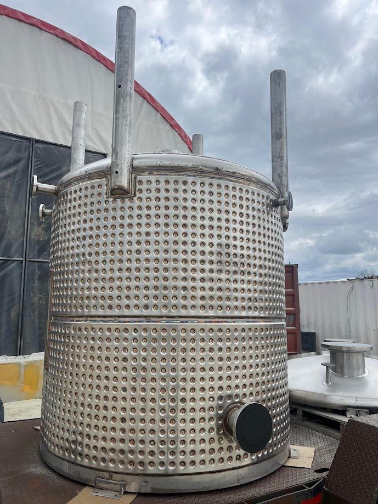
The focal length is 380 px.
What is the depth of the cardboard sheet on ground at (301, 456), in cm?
222.5
